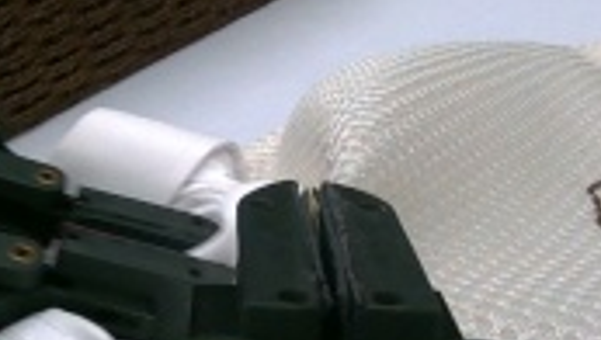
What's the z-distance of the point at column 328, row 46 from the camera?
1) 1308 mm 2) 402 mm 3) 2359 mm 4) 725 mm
2
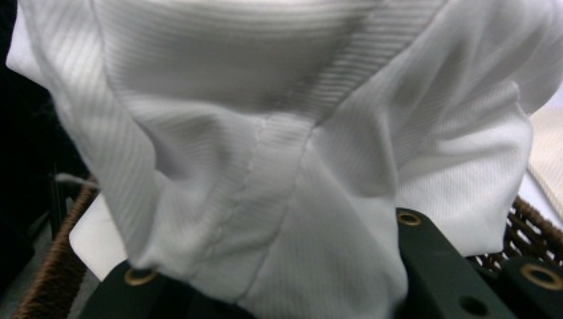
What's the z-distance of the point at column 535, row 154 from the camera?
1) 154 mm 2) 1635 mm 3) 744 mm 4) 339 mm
4
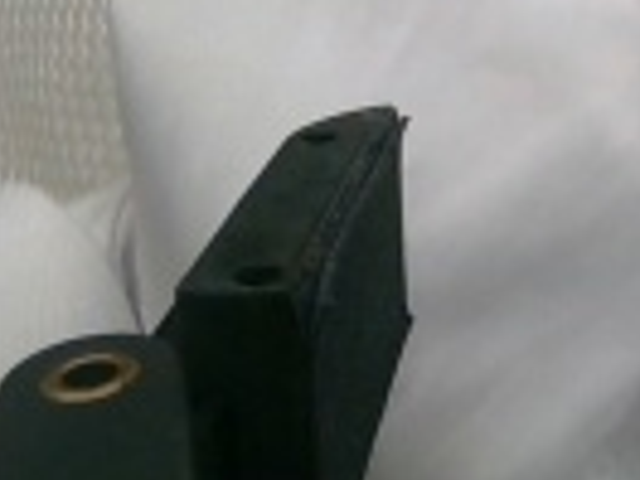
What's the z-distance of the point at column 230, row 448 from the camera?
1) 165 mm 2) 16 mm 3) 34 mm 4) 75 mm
4
